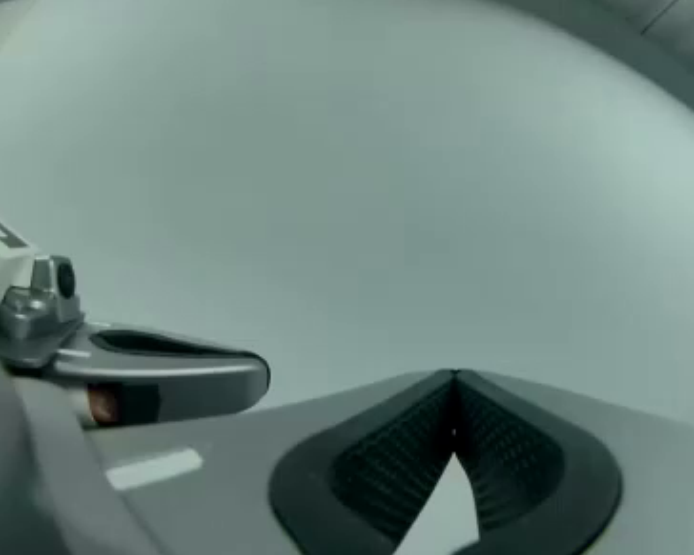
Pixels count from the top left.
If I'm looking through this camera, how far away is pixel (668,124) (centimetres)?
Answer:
about 38.8cm
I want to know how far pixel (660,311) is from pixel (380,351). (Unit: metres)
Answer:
about 0.600m
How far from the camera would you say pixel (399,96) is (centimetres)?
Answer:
about 43.9cm
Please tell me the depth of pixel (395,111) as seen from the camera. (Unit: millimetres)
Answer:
about 438mm
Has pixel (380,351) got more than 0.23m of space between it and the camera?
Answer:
yes
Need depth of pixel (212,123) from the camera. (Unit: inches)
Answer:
about 17.9in
